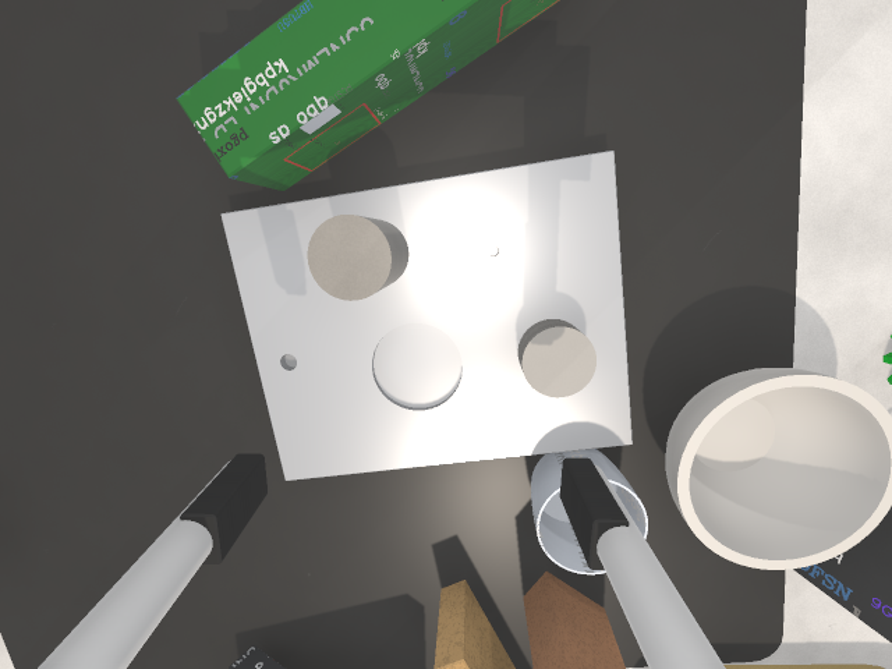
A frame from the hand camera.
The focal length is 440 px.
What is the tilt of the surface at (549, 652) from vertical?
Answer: about 0°
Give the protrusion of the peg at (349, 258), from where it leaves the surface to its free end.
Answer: about 0.045m
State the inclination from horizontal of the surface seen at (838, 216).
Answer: about 0°
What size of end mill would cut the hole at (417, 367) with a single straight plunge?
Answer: about 0.044m
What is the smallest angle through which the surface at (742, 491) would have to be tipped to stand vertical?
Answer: about 42°
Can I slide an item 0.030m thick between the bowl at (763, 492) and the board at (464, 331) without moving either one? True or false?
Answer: false
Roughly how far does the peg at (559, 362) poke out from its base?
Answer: about 0.018m
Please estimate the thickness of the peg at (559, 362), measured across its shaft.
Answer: about 0.032m
